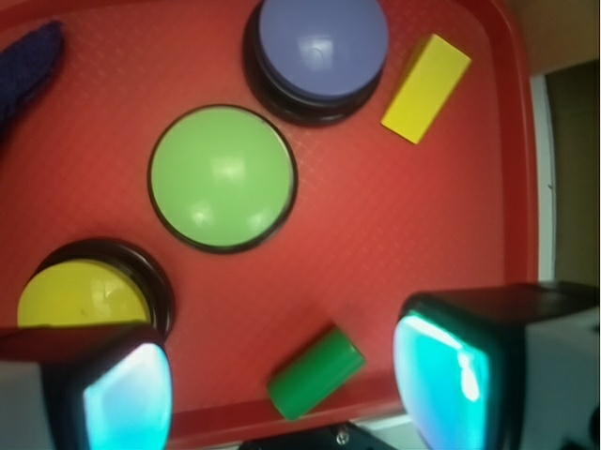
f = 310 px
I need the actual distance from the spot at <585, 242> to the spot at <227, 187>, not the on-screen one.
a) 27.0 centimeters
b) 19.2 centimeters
a
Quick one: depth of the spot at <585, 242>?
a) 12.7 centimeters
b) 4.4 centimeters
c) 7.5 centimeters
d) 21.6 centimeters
d
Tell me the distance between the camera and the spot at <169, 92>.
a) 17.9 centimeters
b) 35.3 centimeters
a
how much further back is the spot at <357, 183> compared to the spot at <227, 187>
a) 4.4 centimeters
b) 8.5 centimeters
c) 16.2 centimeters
a
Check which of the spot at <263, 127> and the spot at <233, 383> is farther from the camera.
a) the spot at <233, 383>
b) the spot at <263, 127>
a
